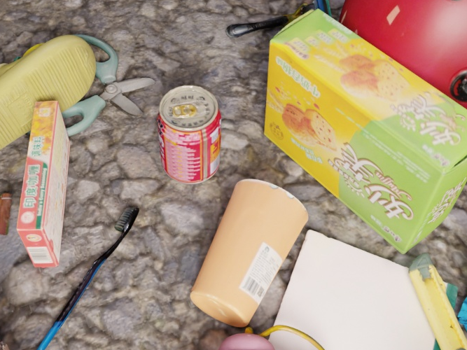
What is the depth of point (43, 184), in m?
0.65
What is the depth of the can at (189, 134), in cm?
67.9
